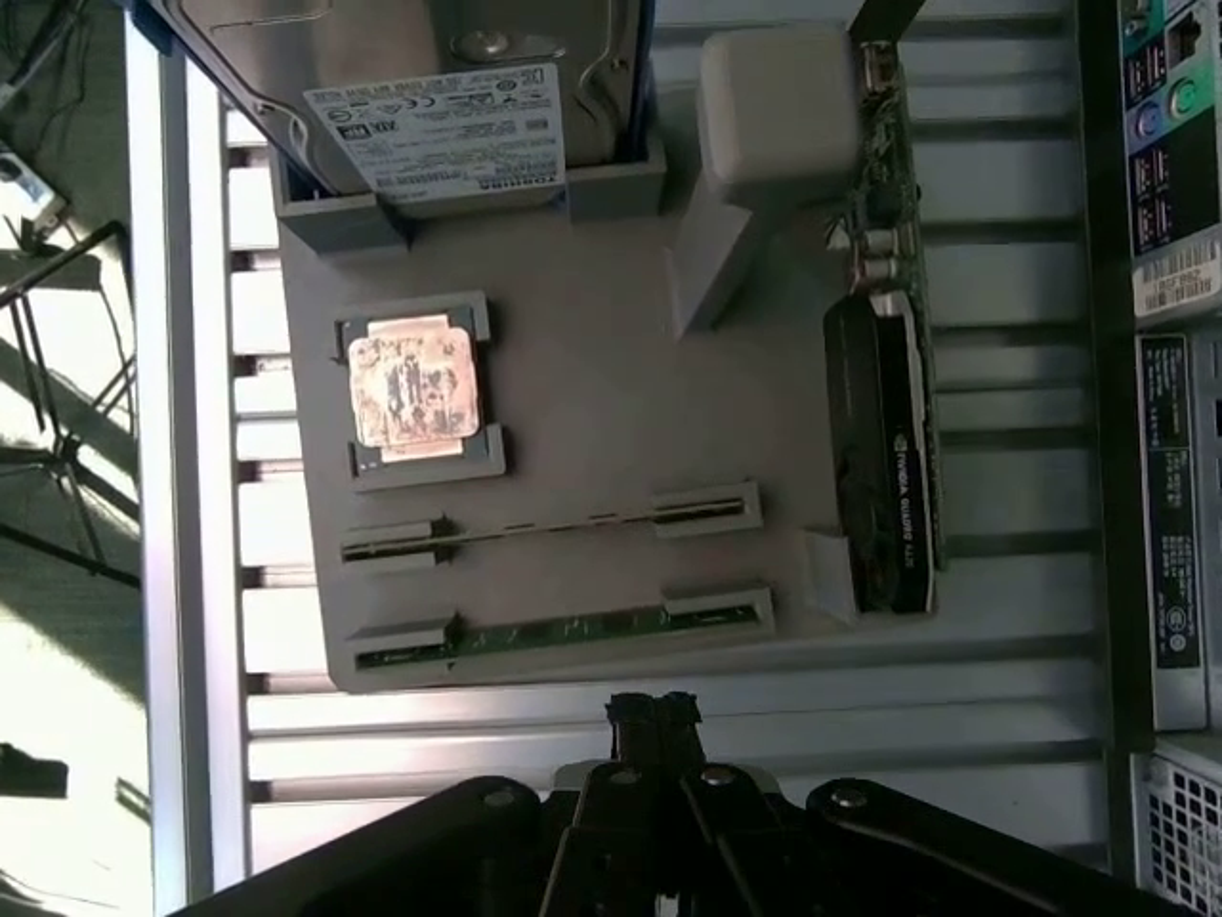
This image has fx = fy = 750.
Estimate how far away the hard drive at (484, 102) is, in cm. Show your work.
True size ≈ 10.8 cm
Edge pixels: (233, 102), (642, 102)
Size in the image = 642 - 233 = 409 px
Distance from the camera = focal length × true size / size in the image = 750 × 10.8 / 409 = 19.8 cm
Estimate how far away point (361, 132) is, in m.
0.202
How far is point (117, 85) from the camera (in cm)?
112.1
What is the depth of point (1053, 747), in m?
0.280
